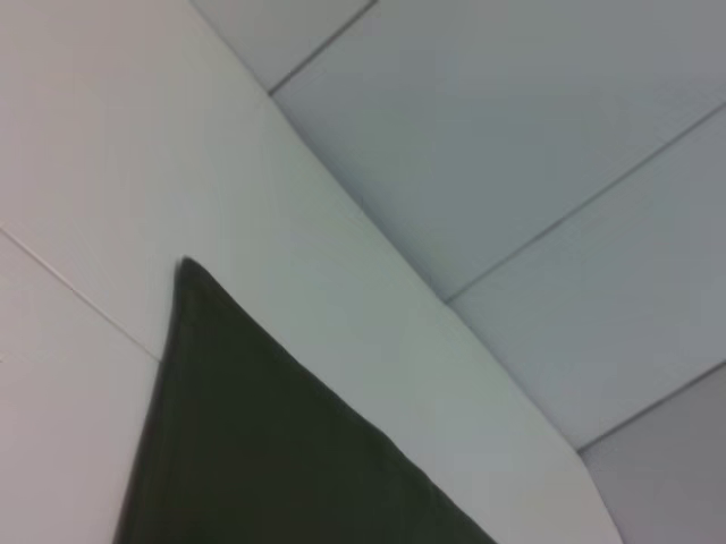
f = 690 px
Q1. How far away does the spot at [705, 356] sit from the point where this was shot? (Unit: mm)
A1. 1103 mm

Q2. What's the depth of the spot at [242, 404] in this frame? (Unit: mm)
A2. 363 mm

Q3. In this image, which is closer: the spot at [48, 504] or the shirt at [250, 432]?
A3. the spot at [48, 504]

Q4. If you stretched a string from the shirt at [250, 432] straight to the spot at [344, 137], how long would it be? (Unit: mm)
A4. 611 mm

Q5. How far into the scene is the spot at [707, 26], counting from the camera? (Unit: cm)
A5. 86.3 cm

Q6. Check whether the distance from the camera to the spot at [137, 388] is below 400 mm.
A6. yes

